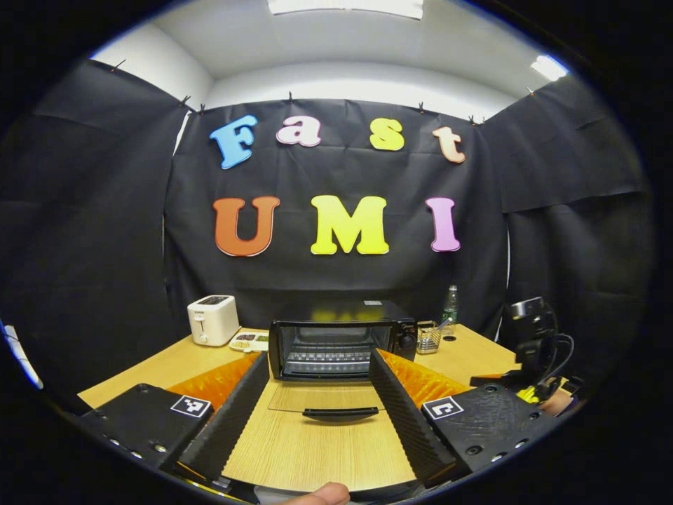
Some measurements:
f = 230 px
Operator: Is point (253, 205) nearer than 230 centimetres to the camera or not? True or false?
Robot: True.
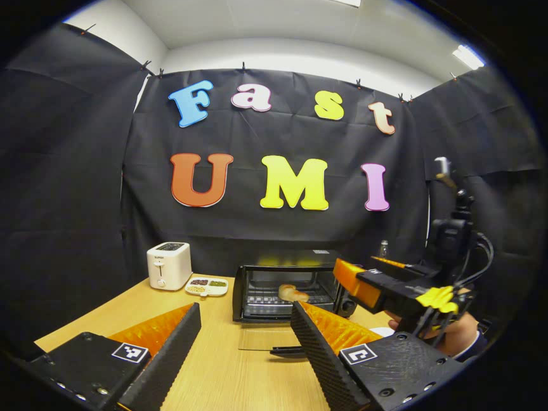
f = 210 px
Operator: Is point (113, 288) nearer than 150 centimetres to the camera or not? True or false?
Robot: True.
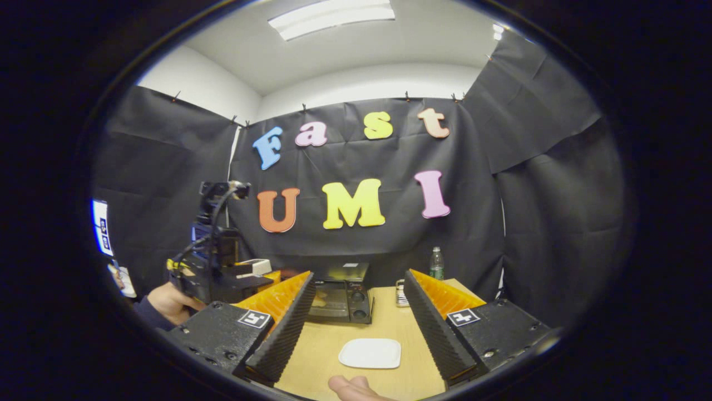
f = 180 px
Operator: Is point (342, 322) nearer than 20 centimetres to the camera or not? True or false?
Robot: False.
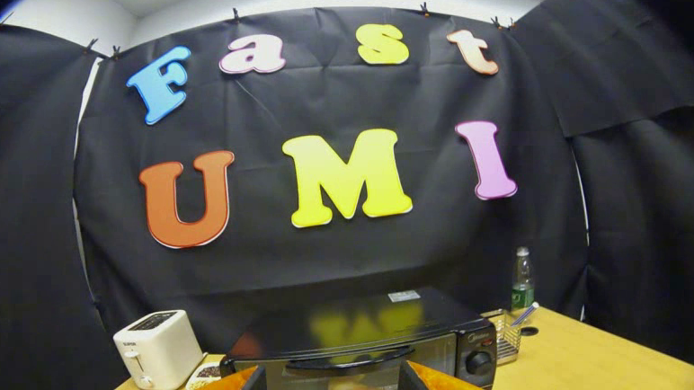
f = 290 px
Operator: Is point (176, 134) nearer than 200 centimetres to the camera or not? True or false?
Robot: True.
